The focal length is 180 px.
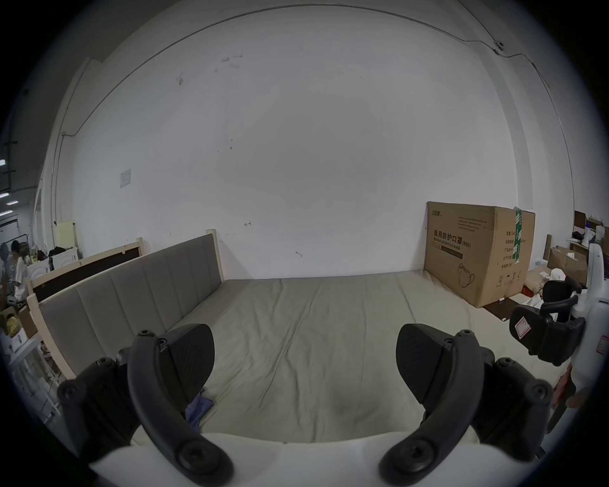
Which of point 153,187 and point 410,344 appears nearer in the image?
point 410,344

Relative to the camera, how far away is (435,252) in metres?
1.012

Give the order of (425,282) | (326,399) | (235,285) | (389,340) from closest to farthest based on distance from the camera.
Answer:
(326,399)
(389,340)
(425,282)
(235,285)

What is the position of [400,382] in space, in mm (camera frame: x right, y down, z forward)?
(270, 390, 364)

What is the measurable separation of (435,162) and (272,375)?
1.528 meters

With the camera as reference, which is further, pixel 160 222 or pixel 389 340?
pixel 160 222

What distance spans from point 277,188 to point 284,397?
42.32 inches

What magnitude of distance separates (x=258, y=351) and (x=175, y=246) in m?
0.666

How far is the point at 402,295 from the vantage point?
84.4cm

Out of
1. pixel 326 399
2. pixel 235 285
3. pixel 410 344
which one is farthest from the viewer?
pixel 235 285

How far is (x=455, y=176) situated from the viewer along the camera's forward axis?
0.990 m

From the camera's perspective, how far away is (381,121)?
961 millimetres

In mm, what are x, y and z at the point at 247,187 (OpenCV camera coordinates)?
(-374, -377, 1116)

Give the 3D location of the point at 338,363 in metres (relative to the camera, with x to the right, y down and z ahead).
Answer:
(0.107, 0.373, 0.482)

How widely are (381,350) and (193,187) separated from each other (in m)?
1.466

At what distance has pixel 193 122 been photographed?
1.013 m

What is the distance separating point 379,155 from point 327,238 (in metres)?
0.652

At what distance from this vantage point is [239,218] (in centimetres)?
116.4

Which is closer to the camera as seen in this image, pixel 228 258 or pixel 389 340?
pixel 389 340

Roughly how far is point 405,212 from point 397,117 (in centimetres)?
67.8

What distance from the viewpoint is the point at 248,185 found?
3.650 ft

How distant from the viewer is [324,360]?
0.502 metres

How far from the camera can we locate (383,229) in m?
1.129
